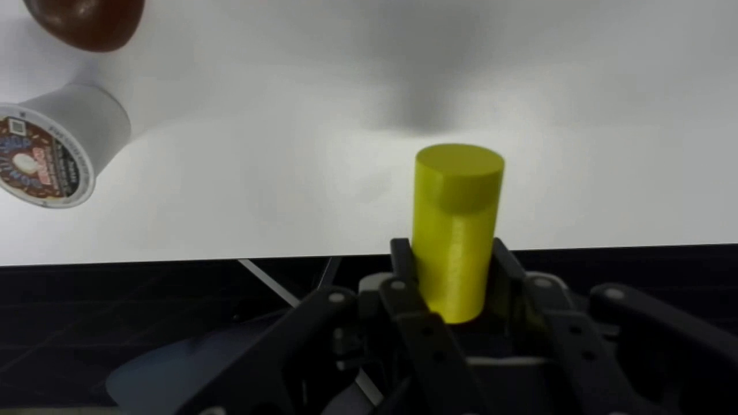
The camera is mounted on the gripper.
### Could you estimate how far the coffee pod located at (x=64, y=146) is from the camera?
about 17.3 centimeters

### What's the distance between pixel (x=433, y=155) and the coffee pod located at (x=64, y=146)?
about 15.1 centimeters

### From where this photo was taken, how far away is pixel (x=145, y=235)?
about 26.2 centimeters

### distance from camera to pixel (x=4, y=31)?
about 18.7 centimeters

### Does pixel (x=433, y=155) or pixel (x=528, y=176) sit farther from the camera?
pixel (x=528, y=176)

